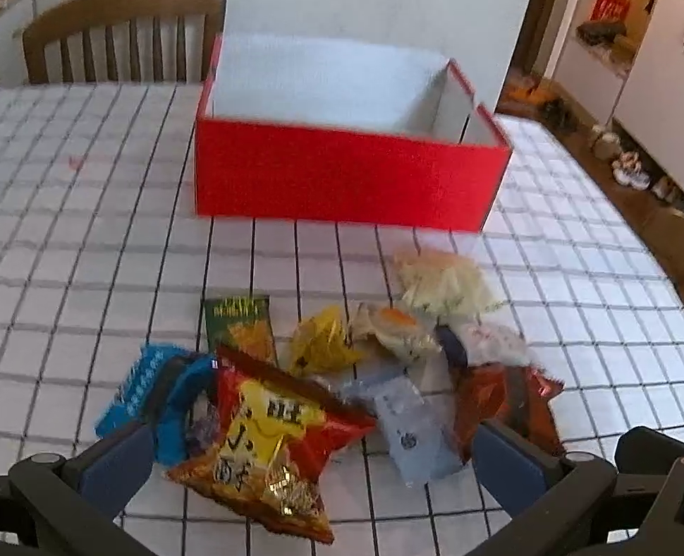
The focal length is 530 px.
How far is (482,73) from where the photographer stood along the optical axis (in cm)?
139.7

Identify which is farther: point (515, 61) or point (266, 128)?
point (515, 61)

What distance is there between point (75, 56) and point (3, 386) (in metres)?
0.878

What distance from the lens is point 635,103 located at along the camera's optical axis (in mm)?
2280

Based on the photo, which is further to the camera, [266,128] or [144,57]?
[144,57]

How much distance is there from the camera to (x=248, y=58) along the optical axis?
0.562 meters

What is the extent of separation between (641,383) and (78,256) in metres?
0.511

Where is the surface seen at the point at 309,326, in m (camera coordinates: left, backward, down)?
(0.023, -0.362, 0.033)

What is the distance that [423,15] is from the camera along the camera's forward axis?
4.098ft

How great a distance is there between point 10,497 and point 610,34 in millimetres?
3326

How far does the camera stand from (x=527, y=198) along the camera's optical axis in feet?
1.950

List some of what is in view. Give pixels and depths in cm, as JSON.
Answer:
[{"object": "empty red box", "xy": [347, 176], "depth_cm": 45.0}, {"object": "green packet", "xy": [238, 320], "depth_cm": 37.9}, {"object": "red-and-yellow chip bag", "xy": [273, 444], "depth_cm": 26.2}, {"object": "wooden chair", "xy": [125, 34], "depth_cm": 98.6}, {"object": "pale blue sachet", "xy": [414, 430], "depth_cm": 32.9}, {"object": "blue packet", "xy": [161, 394], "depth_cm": 29.3}]

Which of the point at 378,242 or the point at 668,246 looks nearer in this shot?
the point at 378,242

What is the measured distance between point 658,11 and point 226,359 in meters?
2.711

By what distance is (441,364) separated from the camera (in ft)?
1.302

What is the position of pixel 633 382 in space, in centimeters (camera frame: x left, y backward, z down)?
(-26.3, -41.6, 9.1)

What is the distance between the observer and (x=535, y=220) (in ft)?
1.846

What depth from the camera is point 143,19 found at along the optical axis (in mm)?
973
